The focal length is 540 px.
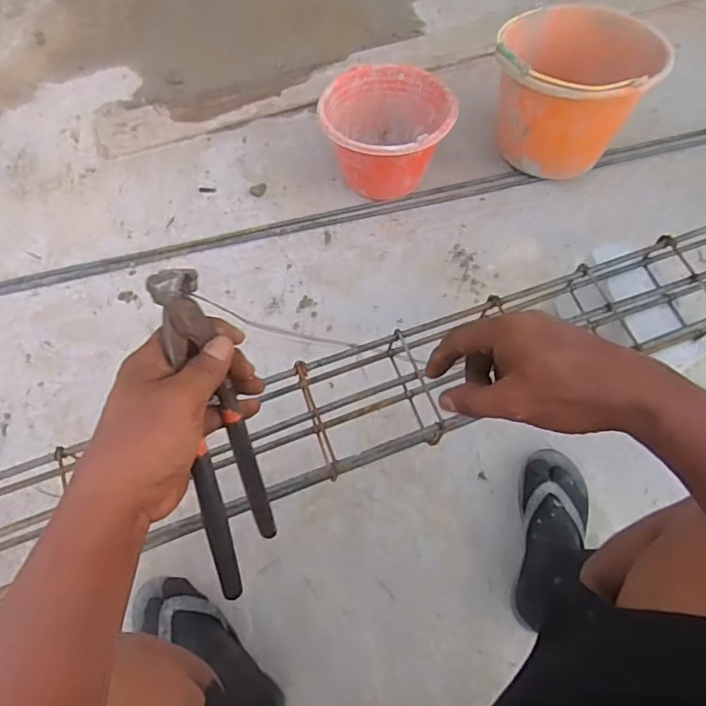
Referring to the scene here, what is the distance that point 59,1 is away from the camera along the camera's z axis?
4.598 ft

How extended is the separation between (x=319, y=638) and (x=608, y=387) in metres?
0.667

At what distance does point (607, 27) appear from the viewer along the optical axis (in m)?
1.071

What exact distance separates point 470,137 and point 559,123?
0.194 meters

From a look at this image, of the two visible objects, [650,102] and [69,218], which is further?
[650,102]

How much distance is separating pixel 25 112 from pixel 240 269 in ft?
2.315

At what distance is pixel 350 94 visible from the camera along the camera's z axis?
1073 mm

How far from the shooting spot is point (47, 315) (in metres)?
1.009

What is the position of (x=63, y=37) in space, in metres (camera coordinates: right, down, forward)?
(-0.724, -0.788, 1.351)

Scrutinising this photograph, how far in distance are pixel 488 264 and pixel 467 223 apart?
10.6cm

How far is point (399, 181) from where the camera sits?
1084 millimetres

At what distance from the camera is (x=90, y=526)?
0.885 feet

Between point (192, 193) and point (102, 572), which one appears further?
point (192, 193)

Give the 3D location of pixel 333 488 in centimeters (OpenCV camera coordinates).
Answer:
(-3.1, 22.2, 88.5)

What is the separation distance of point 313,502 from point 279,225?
554mm

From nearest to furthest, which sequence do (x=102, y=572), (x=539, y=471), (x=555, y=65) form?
(x=102, y=572) → (x=539, y=471) → (x=555, y=65)

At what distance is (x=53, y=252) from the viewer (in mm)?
1071

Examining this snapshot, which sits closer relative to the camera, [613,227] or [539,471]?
[539,471]

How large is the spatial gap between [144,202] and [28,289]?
0.924 ft

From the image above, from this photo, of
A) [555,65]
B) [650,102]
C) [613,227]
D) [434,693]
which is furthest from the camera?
[650,102]

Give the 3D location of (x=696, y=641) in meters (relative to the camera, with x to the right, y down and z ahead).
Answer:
(0.259, 0.217, 0.408)

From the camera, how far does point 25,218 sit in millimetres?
1104

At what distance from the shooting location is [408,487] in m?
0.880
